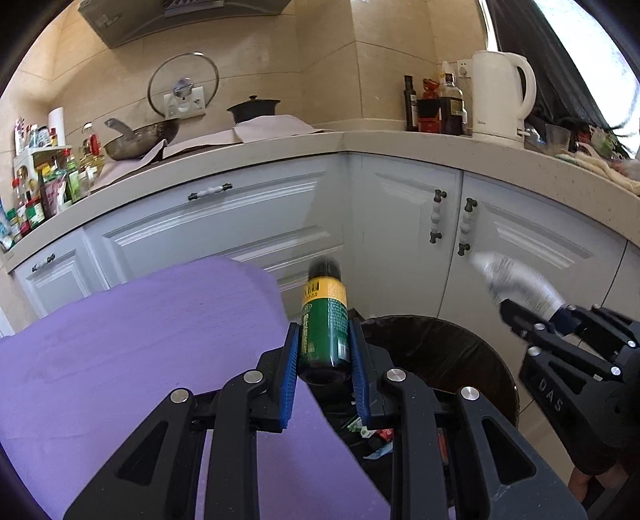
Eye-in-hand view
> Along the viewing direction, how far away is the spot at pixel (480, 299)?
0.438 m
> Which has the lower depth value, the spot at pixel (325, 303) or the spot at pixel (401, 355)?
the spot at pixel (325, 303)
> How far would I have to move to get from the spot at pixel (508, 152) to the spot at pixel (325, 308) in a straight line?
0.376 m
> How much more depth does the spot at pixel (325, 308) have than the spot at pixel (369, 422)?
0.046 m
> How much distance separates the camera from the spot at pixel (508, 152)?
0.263 m
> how far away is the spot at pixel (420, 90) from the camera in this shot
0.725 m
> How far does the spot at pixel (369, 422) sit from the spot at pixel (401, 355)?
0.308 m
> The spot at pixel (325, 303) is how far from the spot at pixel (480, 299)?
0.466 m
